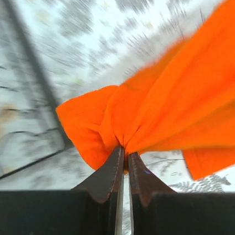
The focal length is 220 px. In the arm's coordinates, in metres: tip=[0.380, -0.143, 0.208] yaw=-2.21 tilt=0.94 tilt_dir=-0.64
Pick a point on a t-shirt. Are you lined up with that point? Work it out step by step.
T-shirt: pixel (215, 97)
Going straight down, the gripper lands at: (127, 145)
Error right in the picture: about 0.104 m
Error up in the picture: about 0.060 m
Picture right, in the arm's axes = (cos(yaw), sin(yaw)) = (cos(-2.21), sin(-2.21)) = (-0.597, -0.803)
Picture up, in the arm's axes = (-sin(yaw), cos(yaw)) = (0.803, -0.597)
Move = error right * picture right + error up * picture up = 0.104 * (-0.597, -0.803) + 0.060 * (0.803, -0.597) = (-0.014, -0.119) m
Target = tip + move = (0.380, -0.143) + (-0.014, -0.119) = (0.366, -0.262) m
Length of the move = sqrt((-0.014)^2 + (-0.119)^2) = 0.120 m
Lined up (within 0.02 m)? 0.120 >= 0.02, so no
